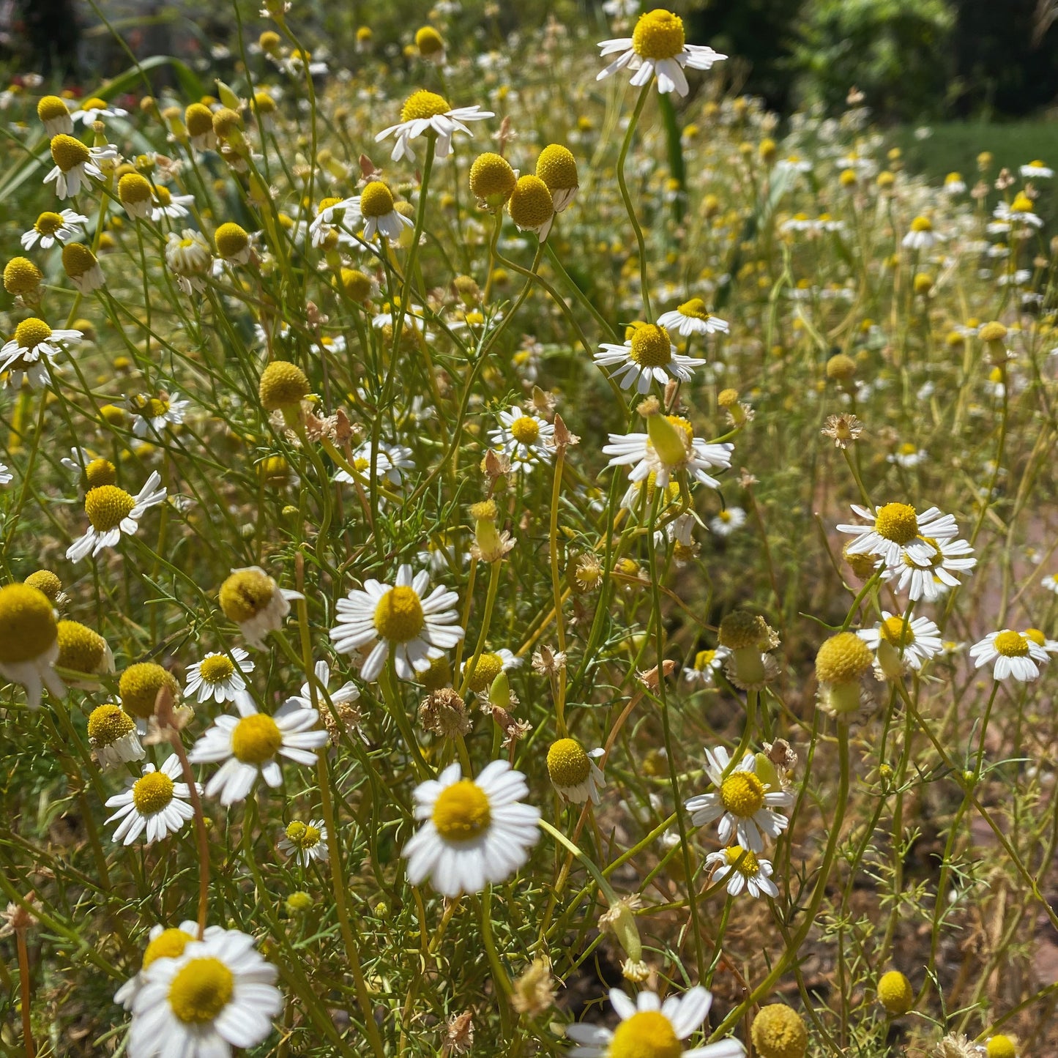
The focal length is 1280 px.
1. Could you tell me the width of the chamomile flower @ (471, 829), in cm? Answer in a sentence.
The breadth of the chamomile flower @ (471, 829) is about 2.0 centimeters.
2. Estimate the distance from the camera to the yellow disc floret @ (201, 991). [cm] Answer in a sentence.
The photo places the yellow disc floret @ (201, 991) at a depth of 15.8 centimeters.
